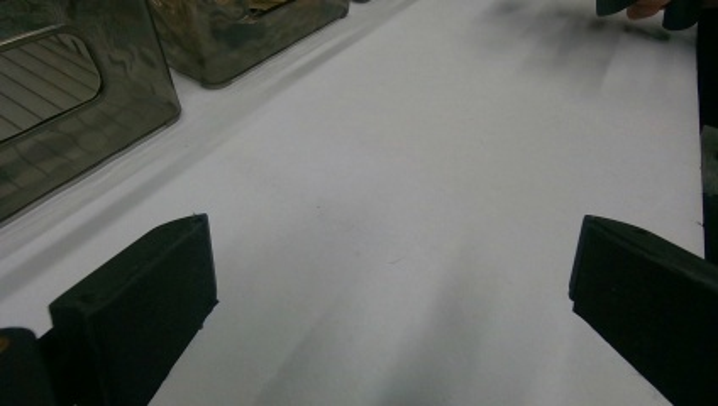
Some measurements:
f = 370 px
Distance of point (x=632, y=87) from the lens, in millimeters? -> Maybe 269mm.
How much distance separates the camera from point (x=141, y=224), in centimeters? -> Estimated at 15.4cm.
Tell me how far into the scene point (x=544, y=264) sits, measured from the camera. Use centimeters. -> About 16.0cm.
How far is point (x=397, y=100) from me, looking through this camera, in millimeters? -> Roughly 229mm.
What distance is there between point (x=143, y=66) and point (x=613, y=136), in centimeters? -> Roughly 26.5cm.
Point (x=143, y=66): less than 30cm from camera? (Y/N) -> Y
